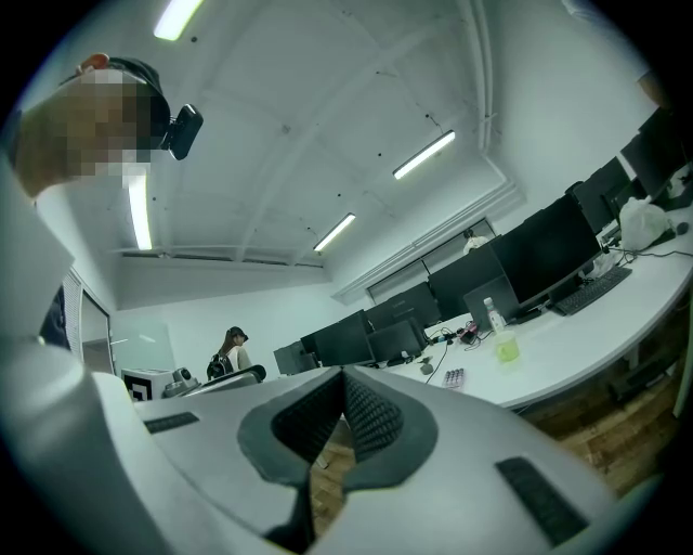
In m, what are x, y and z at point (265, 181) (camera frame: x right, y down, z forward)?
(-1.242, -1.511, 2.127)

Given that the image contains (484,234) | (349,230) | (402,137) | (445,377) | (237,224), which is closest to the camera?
(445,377)

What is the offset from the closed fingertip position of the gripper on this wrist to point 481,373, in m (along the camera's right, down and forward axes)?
(0.514, 0.299, 0.359)

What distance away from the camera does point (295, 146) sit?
1729 millimetres

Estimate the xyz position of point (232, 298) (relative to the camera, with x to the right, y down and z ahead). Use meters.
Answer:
(-2.182, 0.346, 2.729)

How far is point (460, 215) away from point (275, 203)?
138.55 inches

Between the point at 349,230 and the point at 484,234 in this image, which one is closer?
the point at 484,234

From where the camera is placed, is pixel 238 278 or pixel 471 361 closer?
pixel 471 361

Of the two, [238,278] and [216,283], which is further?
[238,278]

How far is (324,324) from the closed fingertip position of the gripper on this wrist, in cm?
396.3

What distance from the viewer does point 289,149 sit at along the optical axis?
5.868ft

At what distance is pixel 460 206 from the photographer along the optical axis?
2.761 meters

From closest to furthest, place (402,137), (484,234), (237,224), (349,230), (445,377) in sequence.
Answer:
(445,377) < (402,137) < (237,224) < (484,234) < (349,230)

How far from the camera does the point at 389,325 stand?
1.259 m

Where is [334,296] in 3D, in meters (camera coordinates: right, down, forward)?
(-0.376, 0.462, 4.659)

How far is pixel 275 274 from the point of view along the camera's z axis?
12.357 feet

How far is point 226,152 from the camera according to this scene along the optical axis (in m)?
1.500

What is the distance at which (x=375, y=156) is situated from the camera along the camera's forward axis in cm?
245.0

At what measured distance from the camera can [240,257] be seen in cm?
323.1

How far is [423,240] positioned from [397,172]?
156.5cm

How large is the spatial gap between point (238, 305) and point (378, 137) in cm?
381.5

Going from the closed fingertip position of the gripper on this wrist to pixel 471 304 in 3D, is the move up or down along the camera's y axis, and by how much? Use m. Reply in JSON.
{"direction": "down", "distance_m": 0.078}

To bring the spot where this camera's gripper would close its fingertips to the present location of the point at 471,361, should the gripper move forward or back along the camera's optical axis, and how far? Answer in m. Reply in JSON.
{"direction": "forward", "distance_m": 0.476}

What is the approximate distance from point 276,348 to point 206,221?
2597 millimetres

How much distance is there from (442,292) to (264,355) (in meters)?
2.886

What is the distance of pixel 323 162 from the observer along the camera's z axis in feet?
7.389

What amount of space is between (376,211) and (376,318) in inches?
126.64
